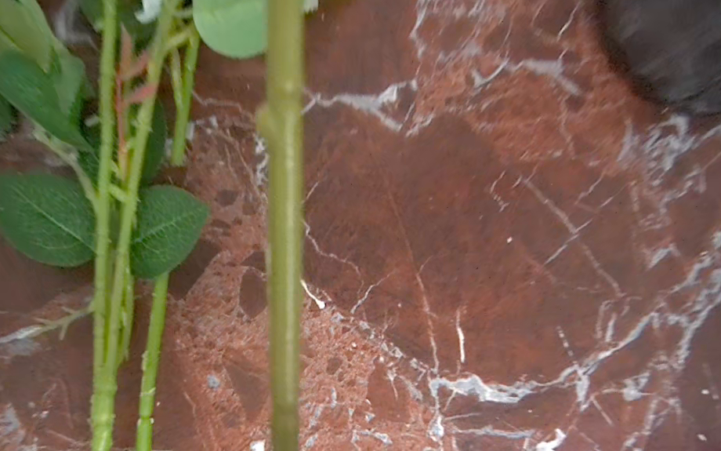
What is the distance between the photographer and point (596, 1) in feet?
0.921

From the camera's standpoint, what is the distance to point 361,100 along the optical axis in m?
0.238

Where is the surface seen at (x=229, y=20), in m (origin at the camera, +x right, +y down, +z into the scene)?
(-0.045, -0.064, 0.181)

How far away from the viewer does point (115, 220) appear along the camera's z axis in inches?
7.09

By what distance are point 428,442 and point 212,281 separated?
0.107 meters

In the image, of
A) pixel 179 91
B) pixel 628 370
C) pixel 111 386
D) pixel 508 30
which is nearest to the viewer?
pixel 111 386

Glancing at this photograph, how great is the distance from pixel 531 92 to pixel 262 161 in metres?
0.128

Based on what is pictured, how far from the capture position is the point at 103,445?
0.161 metres

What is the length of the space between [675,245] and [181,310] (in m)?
0.223

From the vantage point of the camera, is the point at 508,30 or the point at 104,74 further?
the point at 508,30

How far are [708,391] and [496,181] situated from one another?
0.129 m

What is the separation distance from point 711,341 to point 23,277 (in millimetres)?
296

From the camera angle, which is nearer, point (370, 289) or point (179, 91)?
point (179, 91)

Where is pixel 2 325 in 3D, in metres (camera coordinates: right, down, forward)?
(-0.135, 0.035, 0.180)

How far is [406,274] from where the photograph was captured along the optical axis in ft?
0.741

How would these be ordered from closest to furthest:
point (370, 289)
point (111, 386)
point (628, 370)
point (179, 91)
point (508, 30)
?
point (111, 386) < point (179, 91) < point (370, 289) < point (628, 370) < point (508, 30)

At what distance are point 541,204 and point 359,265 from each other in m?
0.088

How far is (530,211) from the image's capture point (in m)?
0.247

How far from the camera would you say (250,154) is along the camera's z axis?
21.9 cm

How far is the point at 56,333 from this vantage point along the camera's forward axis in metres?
0.184

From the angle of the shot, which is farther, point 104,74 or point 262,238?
point 262,238

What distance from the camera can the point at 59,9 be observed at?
212 millimetres

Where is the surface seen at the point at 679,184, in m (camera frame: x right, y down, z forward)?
(0.145, -0.015, 0.270)
